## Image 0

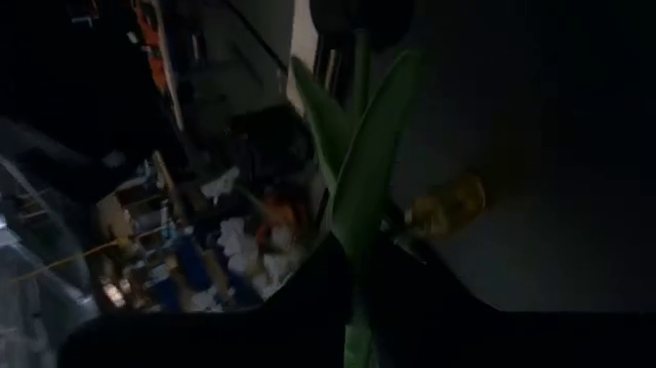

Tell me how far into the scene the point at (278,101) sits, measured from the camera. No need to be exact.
About 282 cm.
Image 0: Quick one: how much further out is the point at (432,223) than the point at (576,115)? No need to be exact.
About 9 cm.
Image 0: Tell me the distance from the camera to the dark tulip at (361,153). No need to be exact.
About 10 cm.
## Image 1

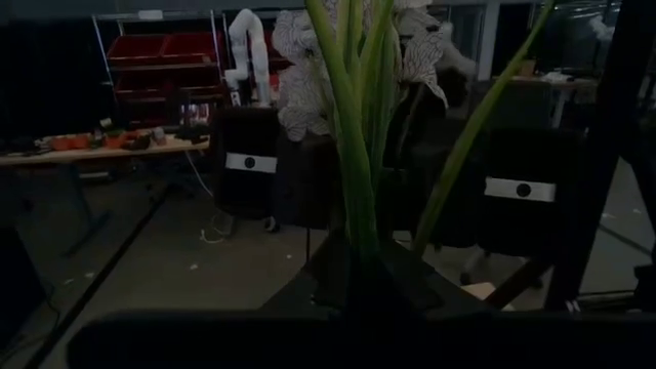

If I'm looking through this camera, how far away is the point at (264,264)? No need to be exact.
About 230 cm.
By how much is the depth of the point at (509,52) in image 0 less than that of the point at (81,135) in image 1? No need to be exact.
210 cm.
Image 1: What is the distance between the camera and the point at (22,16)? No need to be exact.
About 323 cm.
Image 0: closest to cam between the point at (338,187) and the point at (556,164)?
The point at (338,187).
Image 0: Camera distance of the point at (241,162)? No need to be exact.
About 257 cm.
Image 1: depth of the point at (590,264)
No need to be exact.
About 217 cm.
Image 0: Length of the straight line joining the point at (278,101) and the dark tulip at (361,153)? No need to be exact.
About 284 cm.
